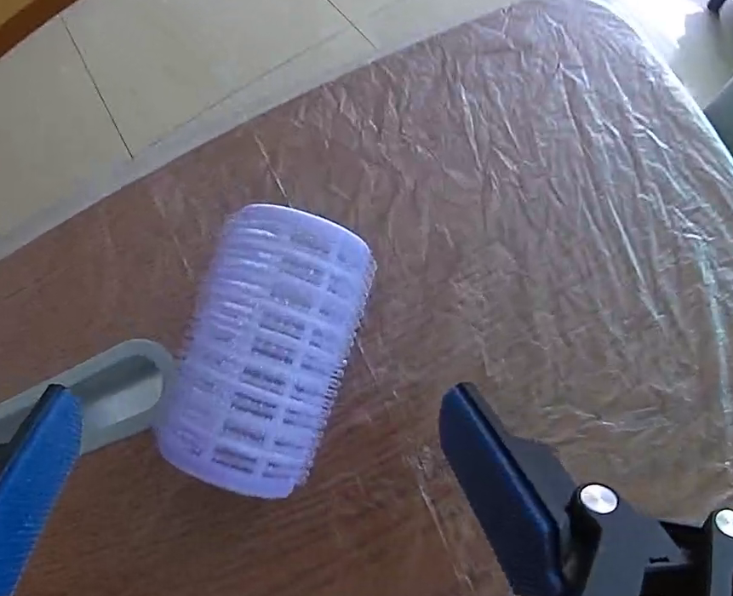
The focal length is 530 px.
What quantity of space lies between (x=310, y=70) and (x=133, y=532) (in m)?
1.102

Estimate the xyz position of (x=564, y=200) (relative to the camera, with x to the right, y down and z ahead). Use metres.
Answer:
(0.060, -0.028, 0.148)

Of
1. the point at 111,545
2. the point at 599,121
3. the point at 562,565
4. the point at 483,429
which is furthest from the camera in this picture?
the point at 599,121

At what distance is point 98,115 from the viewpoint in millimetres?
1080

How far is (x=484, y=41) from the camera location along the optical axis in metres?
0.161

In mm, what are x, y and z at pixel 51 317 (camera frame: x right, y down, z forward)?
(-98, 7, 145)

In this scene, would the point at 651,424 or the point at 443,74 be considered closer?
the point at 651,424

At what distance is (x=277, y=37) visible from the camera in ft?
3.608

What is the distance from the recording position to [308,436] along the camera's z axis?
121mm

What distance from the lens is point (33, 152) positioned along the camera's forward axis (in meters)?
1.069

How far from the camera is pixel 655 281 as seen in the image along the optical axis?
0.143 metres

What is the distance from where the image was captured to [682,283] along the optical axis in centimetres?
14.2

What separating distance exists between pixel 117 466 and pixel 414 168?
4.86 inches

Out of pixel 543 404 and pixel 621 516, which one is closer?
pixel 621 516

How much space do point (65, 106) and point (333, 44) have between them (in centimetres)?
68.5

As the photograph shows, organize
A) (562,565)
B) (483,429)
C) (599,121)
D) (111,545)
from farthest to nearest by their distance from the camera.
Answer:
(599,121), (111,545), (483,429), (562,565)

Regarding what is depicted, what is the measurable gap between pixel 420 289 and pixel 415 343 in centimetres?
1.5

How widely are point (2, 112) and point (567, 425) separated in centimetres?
150.1

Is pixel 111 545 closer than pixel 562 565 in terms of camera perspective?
No

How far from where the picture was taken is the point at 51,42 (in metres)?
1.140

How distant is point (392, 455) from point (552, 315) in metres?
0.058

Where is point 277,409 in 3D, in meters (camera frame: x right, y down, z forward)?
(-0.020, 0.025, 0.116)

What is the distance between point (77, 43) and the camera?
1130 millimetres
